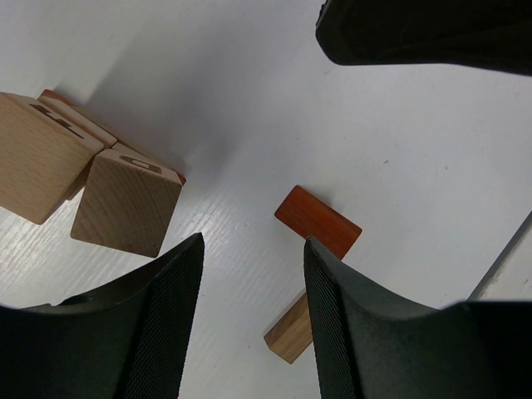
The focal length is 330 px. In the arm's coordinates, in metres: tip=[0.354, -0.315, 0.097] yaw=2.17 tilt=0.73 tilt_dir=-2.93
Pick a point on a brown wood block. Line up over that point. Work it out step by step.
Brown wood block: at (130, 197)
Where the gripper would land: (218, 201)
Error right in the image ≈ -0.048 m
Error up in the image ≈ 0.027 m
Image right, in the arm's axes = (cos(yaw), sin(yaw)) = (cos(2.17), sin(2.17)) = (-0.564, 0.826)
Image up, in the arm's axes = (-sin(yaw), cos(yaw)) = (-0.826, -0.564)
Move = error right × image right + error up × image up = -0.048 × (-0.564, 0.826) + 0.027 × (-0.826, -0.564) = (0.005, -0.055) m
Goal = tip + move = (0.354, -0.315) + (0.005, -0.055) = (0.359, -0.370) m
Distance to move = √(0.005² + (-0.055)²) = 0.055 m
Lined up before moving (within 0.02 m)? 0.055 ≥ 0.02, so no
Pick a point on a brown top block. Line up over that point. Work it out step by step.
Brown top block: at (309, 216)
Where the gripper would land: (218, 201)
Error right in the image ≈ 0.064 m
Error up in the image ≈ -0.012 m
Image right, in the arm's axes = (cos(yaw), sin(yaw)) = (cos(2.17), sin(2.17)) = (-0.564, 0.826)
Image up, in the arm's axes = (-sin(yaw), cos(yaw)) = (-0.826, -0.564)
Move = error right × image right + error up × image up = 0.064 × (-0.564, 0.826) + (-0.012) × (-0.826, -0.564) = (-0.026, 0.060) m
Goal = tip + move = (0.354, -0.315) + (-0.026, 0.060) = (0.328, -0.255) m
Distance to move = √((-0.026)² + 0.060²) = 0.065 m
Lined up before moving (within 0.02 m)? 0.065 ≥ 0.02, so no
